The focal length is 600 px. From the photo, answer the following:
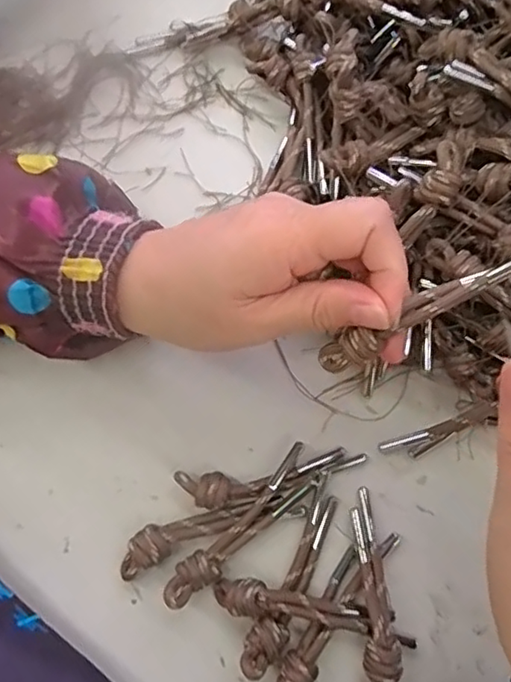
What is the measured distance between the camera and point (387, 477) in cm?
28.6

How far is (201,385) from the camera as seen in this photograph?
30.4cm

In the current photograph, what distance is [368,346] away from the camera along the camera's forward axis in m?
0.228

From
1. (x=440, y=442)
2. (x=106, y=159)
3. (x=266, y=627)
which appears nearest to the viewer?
(x=266, y=627)

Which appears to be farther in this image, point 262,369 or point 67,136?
point 67,136

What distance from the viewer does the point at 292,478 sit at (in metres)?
0.284

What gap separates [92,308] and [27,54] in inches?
8.02

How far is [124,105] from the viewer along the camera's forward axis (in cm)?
34.8

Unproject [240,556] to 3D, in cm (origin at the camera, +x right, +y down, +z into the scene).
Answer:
(-0.7, 10.0, 28.1)

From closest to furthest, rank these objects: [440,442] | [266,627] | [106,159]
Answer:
[266,627] → [440,442] → [106,159]

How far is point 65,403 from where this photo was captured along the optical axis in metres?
0.310

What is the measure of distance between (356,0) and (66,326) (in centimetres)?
21.7

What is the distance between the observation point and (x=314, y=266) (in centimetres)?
21.9

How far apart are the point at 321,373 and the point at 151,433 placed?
0.295ft

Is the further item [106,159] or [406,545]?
[106,159]

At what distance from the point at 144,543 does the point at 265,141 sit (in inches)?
8.79

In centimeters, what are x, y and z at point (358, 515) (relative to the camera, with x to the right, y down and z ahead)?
(4.8, 8.0, 27.6)

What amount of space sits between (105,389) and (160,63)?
0.644ft

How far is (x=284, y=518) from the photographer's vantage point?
0.282 meters

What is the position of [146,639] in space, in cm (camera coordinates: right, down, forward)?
(-4.8, 13.2, 27.1)

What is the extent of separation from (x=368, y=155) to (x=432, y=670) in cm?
23.4

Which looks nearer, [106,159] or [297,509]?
[297,509]

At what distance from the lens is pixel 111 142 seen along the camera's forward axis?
343 mm
